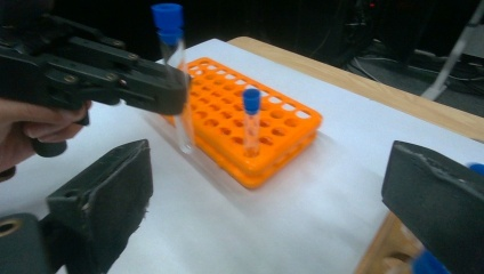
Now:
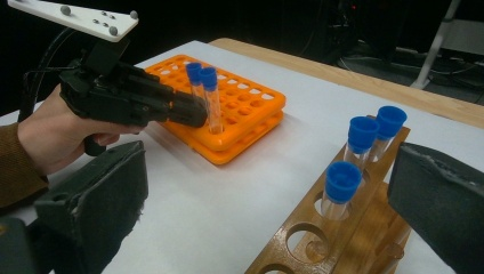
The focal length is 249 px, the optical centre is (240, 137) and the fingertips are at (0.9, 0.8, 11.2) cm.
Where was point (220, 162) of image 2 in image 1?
[252, 186]
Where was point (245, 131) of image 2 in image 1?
[282, 154]
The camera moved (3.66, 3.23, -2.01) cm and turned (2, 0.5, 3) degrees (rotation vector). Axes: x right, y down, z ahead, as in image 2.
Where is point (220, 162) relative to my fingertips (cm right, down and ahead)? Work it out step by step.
In image 1: (252, 186)
Lens distortion: small
Corrected for the turn = (252, 186) rotated by (-2, -0.5, -3) degrees = (253, 194)
Shift in x = 253 - 220 = 33 px
Pixels from centre = 253 - 240 = 13 px
Depth = (focal length * move right - pixels from centre * move ahead) / shift = (249 * 3.66 - 13 * (-2.01)) / 33 = (911.34 - (-26.13)) / 33 = 937.47 / 33 = 28.4 cm
Right of the camera = (x - centre x) * depth / focal length = (220 - 240) * 28.4 / 249 = -2.3 cm
Down from the camera = (y - centre y) * depth / focal length = (162 - 137) * 28.4 / 249 = 2.9 cm
From the fingertips = (right, down, depth) - fingertips = (-2.3, 2.9, 28.4) - (0.9, 0.8, 11.2) = (-3.2, 2.1, 17.2) cm
Between the fingers? no
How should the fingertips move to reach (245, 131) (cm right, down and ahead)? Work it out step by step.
In image 1: (282, 154)
Lens distortion: small
Corrected for the turn = (282, 154) rotated by (-2, -0.5, -3) degrees = (281, 161)
Shift in x = 281 - 245 = 36 px
Pixels from centre = 281 - 240 = 41 px
Depth = (focal length * move right - pixels from centre * move ahead) / shift = (249 * 3.66 - 41 * (-2.01)) / 36 = (911.34 - (-82.41)) / 36 = 993.75 / 36 = 27.6 cm
Right of the camera = (x - centre x) * depth / focal length = (245 - 240) * 27.6 / 249 = 0.6 cm
Down from the camera = (y - centre y) * depth / focal length = (131 - 137) * 27.6 / 249 = -0.7 cm
From the fingertips = (right, down, depth) - fingertips = (0.6, -0.7, 27.6) - (0.9, 0.8, 11.2) = (-0.3, -1.5, 16.4) cm
Between the fingers? no
